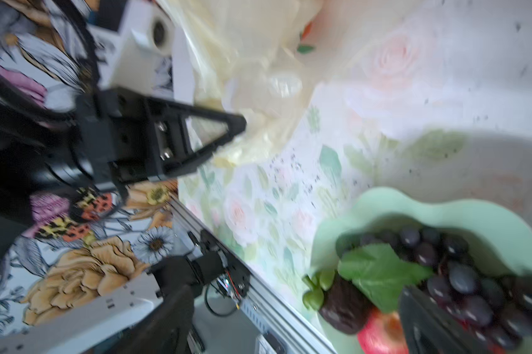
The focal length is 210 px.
Stitching this image onto the right end of a panorama, would the green leaf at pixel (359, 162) sit nearer the stitch line than the far edge?
no
The green leaf would end up on which side, left or right, if the picture were turned through 360°?
right
Which thirds line could the pale green dish at pixel (506, 246) reach without crossing the centre of the frame: left or right?
right
Does dragging the pale green dish at pixel (506, 246) leftward take it away from the middle of the image?
no
